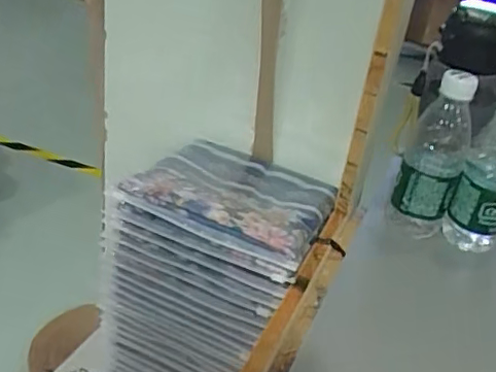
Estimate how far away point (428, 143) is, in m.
0.573
